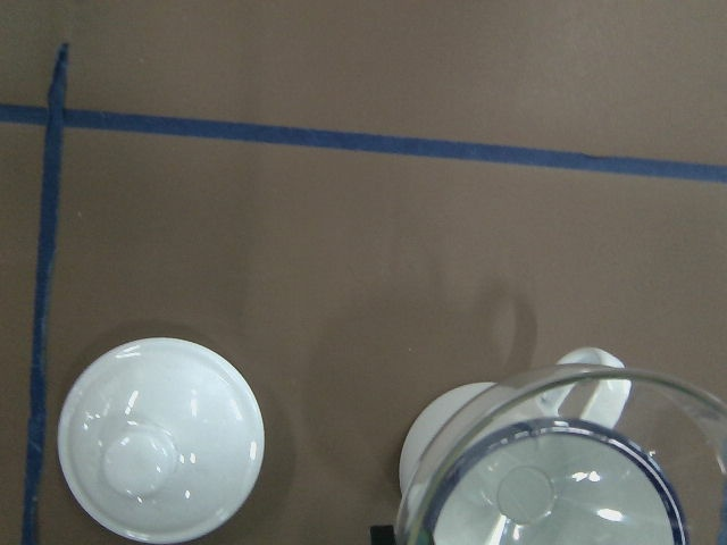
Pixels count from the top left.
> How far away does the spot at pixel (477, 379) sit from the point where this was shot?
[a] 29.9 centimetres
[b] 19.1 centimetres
a
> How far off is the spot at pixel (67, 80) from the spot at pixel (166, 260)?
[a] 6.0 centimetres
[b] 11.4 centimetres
b
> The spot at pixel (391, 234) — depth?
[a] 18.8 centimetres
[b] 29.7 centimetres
b
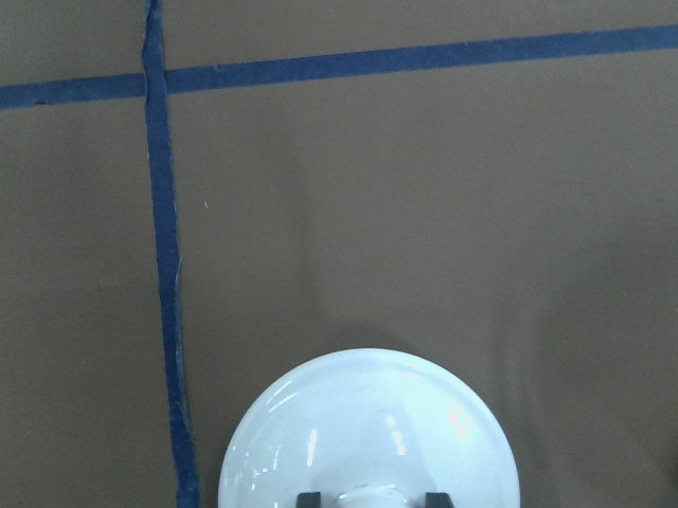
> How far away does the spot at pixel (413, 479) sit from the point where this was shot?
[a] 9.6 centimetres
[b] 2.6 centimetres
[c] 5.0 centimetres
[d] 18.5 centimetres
d
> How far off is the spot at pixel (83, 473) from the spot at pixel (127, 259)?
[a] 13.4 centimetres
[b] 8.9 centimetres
b
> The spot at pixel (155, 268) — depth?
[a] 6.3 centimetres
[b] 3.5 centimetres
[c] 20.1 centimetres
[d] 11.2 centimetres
c
